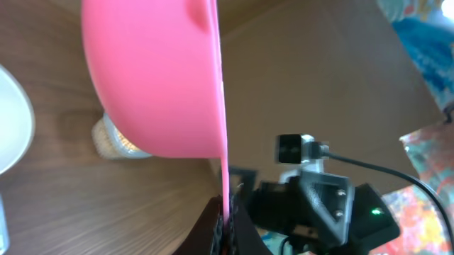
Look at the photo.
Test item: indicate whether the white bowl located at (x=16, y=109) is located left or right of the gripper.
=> Left.
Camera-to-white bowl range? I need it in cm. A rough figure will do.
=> 27cm.
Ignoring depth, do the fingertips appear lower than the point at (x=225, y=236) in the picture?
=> No.
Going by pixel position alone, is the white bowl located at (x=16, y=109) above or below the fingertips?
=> Above.
